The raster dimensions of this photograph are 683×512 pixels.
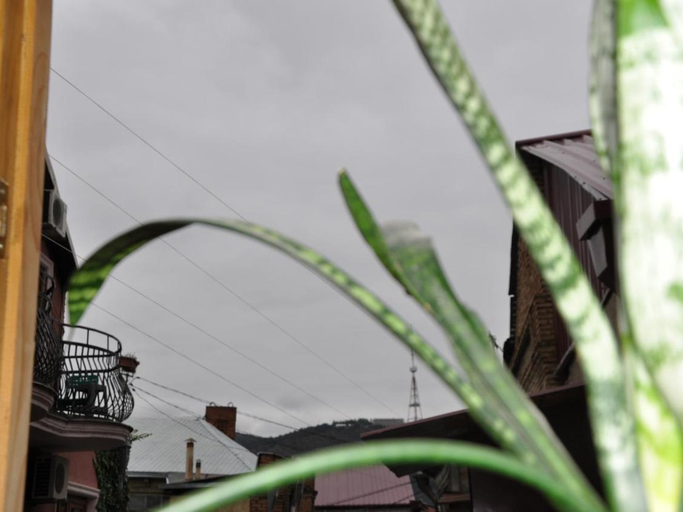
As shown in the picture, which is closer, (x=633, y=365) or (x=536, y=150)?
(x=633, y=365)

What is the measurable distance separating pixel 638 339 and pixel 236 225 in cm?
33

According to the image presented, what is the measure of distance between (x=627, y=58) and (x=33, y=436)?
413 inches

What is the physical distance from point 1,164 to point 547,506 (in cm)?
460

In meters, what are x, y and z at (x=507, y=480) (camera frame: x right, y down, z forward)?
(1.18, 1.60, 5.15)

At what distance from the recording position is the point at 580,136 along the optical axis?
781cm

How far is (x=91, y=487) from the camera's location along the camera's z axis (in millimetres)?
12996

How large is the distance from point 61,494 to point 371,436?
7277mm

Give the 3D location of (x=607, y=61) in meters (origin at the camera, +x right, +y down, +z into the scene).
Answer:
(0.22, -0.16, 0.61)

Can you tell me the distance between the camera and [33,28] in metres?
1.07

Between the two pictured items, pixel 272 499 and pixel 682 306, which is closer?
pixel 682 306

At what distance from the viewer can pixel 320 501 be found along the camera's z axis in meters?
23.9

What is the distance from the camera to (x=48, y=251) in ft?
37.7

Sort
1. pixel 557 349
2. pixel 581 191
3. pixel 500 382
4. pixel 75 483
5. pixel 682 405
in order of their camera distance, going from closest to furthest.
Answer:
pixel 682 405, pixel 500 382, pixel 581 191, pixel 557 349, pixel 75 483

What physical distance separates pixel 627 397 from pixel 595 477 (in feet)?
14.8

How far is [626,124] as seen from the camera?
0.52 metres

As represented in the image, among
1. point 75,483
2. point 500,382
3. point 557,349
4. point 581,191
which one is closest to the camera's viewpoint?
point 500,382

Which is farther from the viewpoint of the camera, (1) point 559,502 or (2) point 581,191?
(2) point 581,191

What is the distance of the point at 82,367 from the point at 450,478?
5277 millimetres

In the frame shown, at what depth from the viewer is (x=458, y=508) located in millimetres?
11943

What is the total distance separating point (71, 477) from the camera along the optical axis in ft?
39.7

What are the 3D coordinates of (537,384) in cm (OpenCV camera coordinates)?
(237, 156, 871)

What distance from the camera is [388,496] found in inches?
1001
